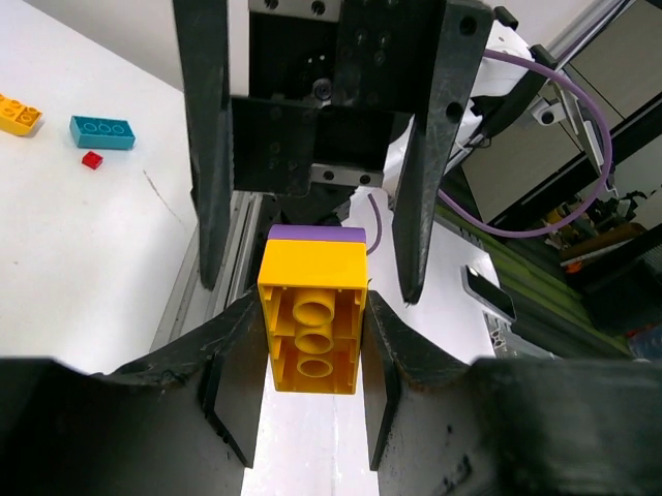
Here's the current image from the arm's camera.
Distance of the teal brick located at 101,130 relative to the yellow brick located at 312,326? ~47.8cm
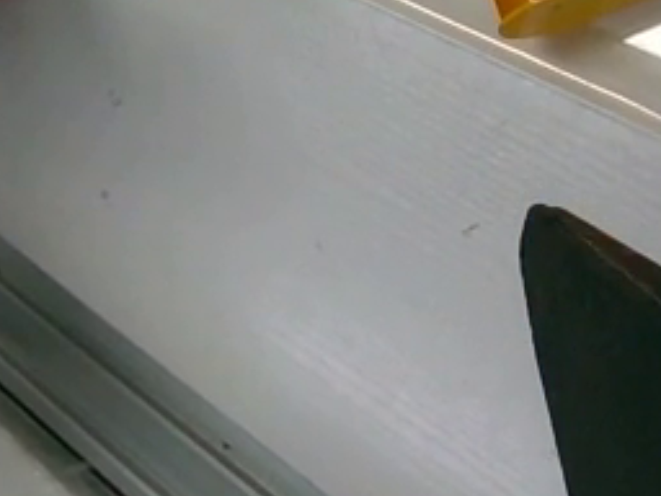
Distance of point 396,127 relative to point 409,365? ~8.0cm
